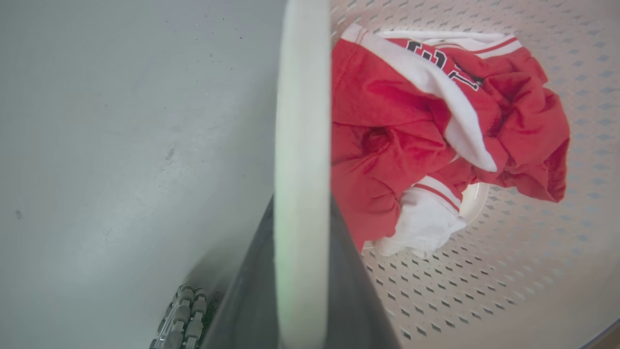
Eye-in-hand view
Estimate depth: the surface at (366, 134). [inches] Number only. 7.9
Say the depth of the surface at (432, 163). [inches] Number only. 7.9
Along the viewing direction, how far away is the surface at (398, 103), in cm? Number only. 18.1
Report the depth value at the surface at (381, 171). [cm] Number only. 18.7
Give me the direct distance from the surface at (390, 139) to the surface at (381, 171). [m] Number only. 0.027
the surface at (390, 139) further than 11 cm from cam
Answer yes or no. yes
